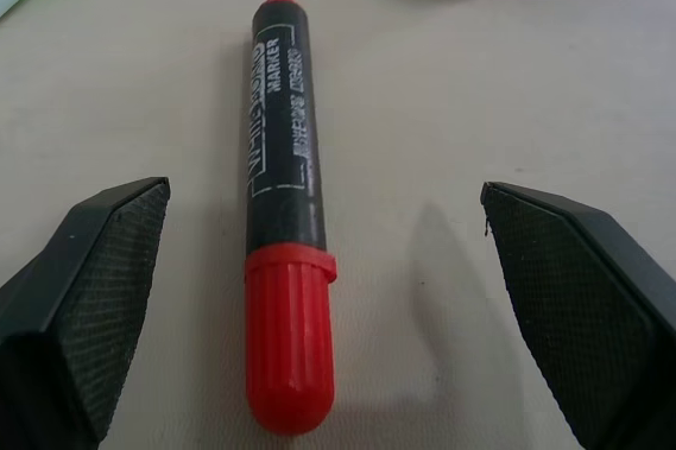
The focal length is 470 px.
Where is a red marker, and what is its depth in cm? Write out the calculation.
Position in the image: (289, 265)
Edges: (247, 216), (323, 216)
Span in the image = 323 - 247 = 76 px
Physical span ~ 1.7 cm
Depth = focal length * physical span / span in the image = 470 * 1.7 / 76 = 10.5 cm
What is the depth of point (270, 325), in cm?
8.9
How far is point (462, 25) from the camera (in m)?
0.17
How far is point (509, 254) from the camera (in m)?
0.09
